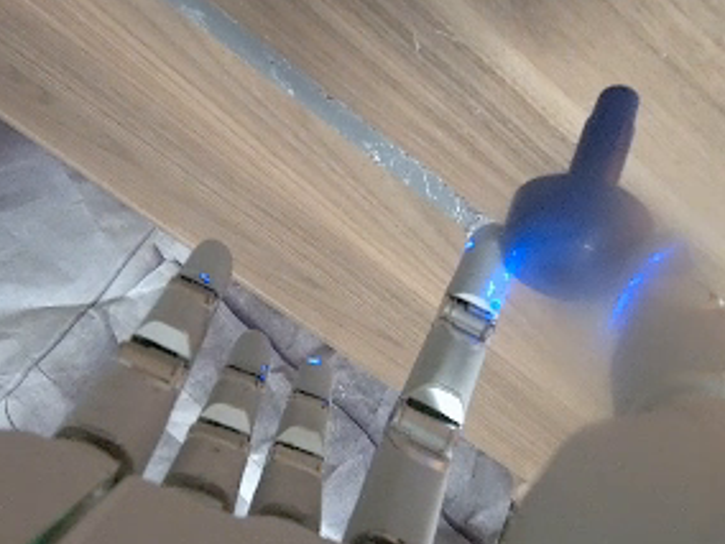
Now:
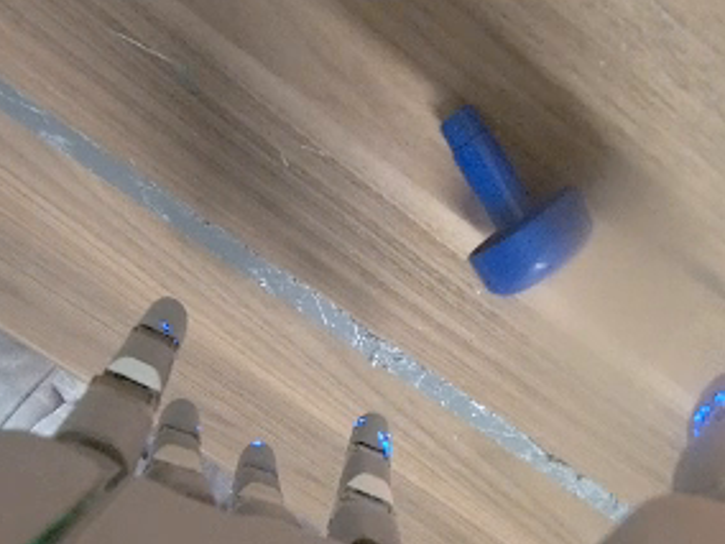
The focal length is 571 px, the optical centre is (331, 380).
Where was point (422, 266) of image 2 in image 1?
[531, 147]
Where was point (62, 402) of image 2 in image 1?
[162, 261]
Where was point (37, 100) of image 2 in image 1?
out of view
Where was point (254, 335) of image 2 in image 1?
[357, 204]
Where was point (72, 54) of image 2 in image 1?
out of view
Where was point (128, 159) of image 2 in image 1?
[263, 35]
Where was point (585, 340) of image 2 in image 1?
[673, 220]
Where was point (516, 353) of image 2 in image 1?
hidden
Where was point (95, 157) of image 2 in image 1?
[231, 31]
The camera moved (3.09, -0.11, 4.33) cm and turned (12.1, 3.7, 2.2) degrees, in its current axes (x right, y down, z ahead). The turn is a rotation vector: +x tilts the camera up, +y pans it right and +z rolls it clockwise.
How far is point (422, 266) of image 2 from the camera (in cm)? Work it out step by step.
Match in image 1: (531, 147)
Lens distortion: small, but non-square pixels can throw off triangulation
Estimated depth ≈ 21.3 cm
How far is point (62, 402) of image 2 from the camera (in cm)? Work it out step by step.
Match in image 1: (162, 261)
Lens distortion: small, but non-square pixels can throw off triangulation
Estimated depth ≈ 44.6 cm
